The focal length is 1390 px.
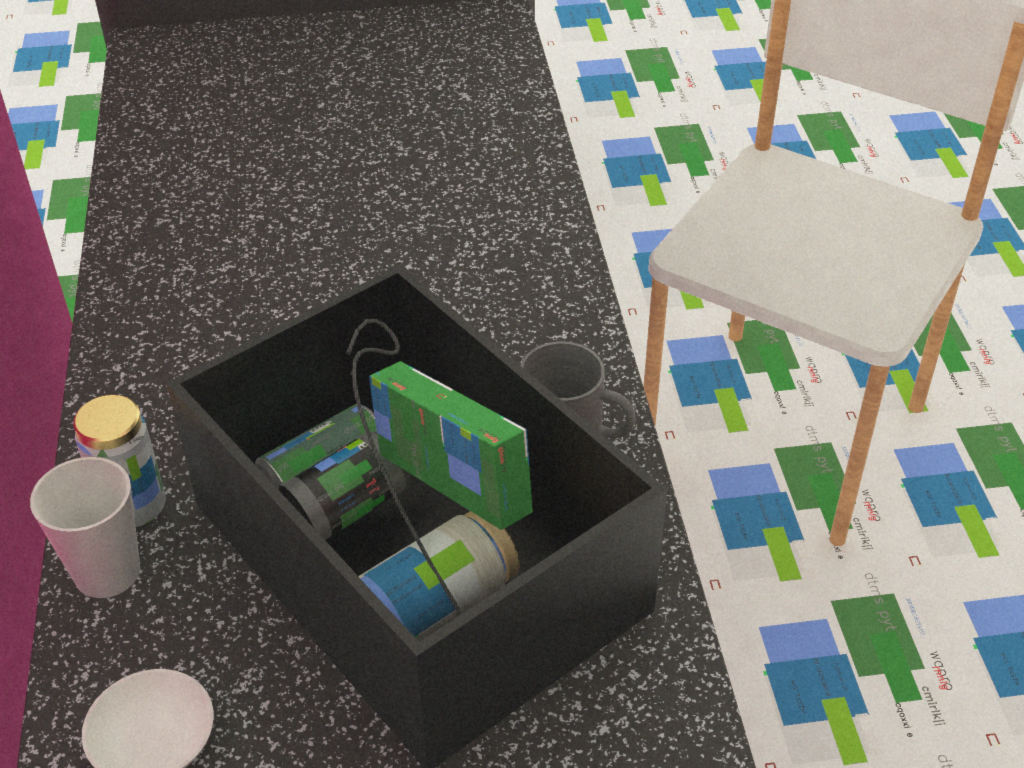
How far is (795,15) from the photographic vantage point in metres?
2.29

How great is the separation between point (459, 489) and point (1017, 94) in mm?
1373

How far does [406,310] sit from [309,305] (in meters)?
0.24

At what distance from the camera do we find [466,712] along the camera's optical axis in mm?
1151

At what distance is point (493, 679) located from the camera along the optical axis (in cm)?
115.0

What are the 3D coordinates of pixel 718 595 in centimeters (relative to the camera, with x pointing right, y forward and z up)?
(34.8, 235.0, -35.6)

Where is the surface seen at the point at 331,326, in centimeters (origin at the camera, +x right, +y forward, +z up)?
(-17.4, 134.6, 5.5)

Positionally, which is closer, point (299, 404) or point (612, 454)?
point (612, 454)

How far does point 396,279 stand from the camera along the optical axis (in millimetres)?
1370

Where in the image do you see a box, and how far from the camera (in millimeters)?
(452, 444), 1186 millimeters

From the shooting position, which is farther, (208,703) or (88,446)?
(88,446)

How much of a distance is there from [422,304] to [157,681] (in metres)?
0.43

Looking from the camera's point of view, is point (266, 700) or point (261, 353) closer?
point (266, 700)

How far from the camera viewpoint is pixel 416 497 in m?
1.38

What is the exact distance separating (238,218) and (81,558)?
0.58m

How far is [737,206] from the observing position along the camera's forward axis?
2.36m

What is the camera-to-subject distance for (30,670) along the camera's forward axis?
4.074 ft

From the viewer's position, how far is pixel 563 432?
4.082ft

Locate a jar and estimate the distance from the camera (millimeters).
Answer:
(458, 562), 1228 millimeters
